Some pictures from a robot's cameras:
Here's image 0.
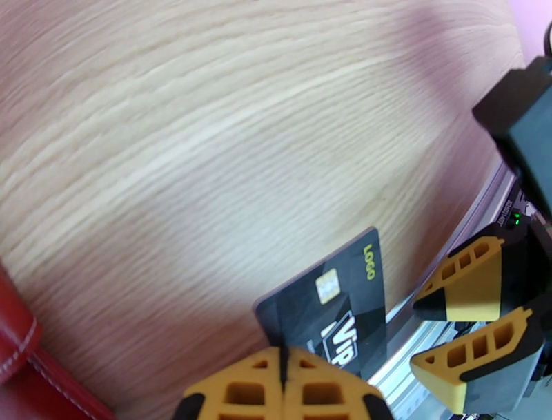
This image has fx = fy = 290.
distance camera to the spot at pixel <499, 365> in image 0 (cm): 7.2
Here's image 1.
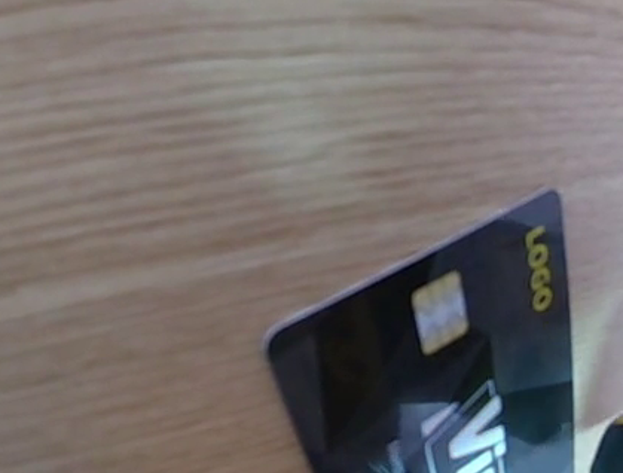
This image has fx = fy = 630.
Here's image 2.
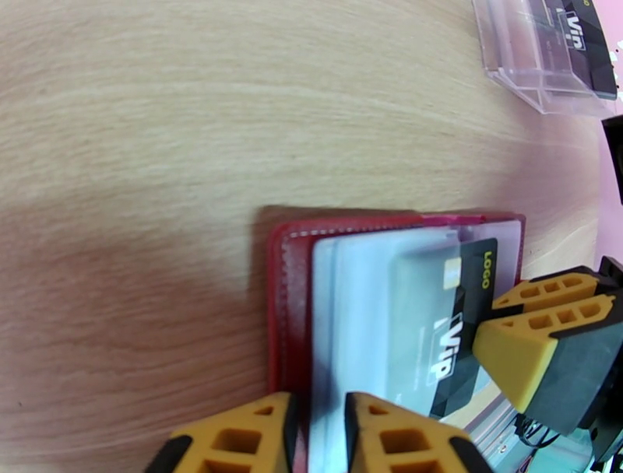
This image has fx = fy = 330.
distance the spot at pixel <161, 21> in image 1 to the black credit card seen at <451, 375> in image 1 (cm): 6.7
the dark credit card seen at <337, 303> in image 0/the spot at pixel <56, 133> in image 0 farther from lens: dark credit card seen at <337, 303> in image 0
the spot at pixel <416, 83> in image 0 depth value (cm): 10.1
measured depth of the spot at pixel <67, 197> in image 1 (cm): 6.3
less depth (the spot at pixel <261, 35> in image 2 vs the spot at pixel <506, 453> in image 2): spot at pixel <261, 35> in image 2
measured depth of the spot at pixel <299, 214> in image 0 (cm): 8.4
